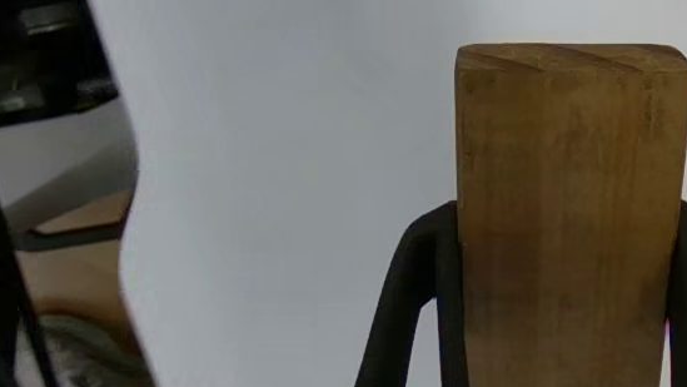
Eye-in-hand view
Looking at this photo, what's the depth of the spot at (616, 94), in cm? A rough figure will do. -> 9
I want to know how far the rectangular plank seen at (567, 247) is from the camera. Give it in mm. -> 98
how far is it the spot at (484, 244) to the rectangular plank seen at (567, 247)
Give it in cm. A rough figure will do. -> 1
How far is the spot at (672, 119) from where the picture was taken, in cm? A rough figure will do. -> 9
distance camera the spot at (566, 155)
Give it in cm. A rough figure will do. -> 9
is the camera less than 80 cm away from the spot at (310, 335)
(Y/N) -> Y
